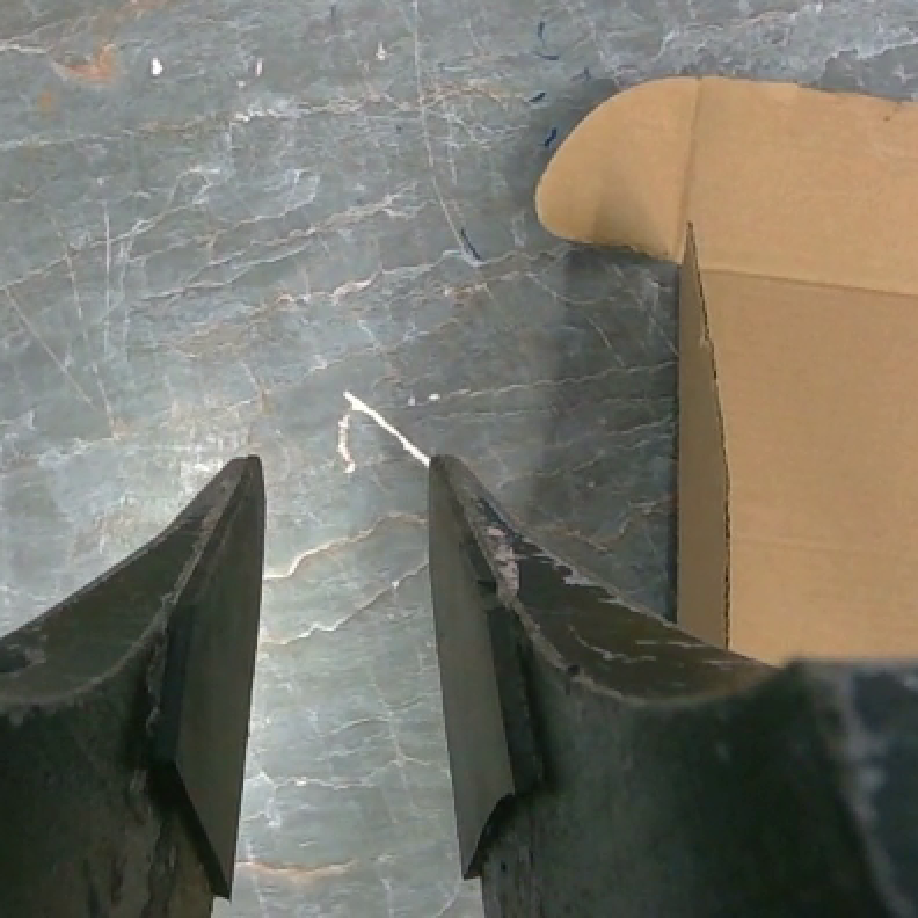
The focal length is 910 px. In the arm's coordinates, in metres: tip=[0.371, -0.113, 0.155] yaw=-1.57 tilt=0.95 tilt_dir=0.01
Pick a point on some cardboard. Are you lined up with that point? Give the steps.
Cardboard: at (872, 246)
Going straight down, the gripper lands at: (345, 454)
Offset right in the image ~ 0.165 m
Offset up in the image ~ 0.064 m
Image right, in the arm's axes = (cos(yaw), sin(yaw)) = (cos(-1.57), sin(-1.57)) = (0.001, -1.000)
Image up, in the arm's axes = (-sin(yaw), cos(yaw)) = (1.000, 0.001)
Move = offset right * image right + offset up * image up = 0.165 * (0.001, -1.000) + 0.064 * (1.000, 0.001) = (0.064, -0.165) m
Target = tip + move = (0.371, -0.113) + (0.064, -0.165) = (0.435, -0.278) m
Distance to move = sqrt(0.064**2 + (-0.165)**2) = 0.177 m
Lined up (within 0.02 m)? 0.177 >= 0.02, so no
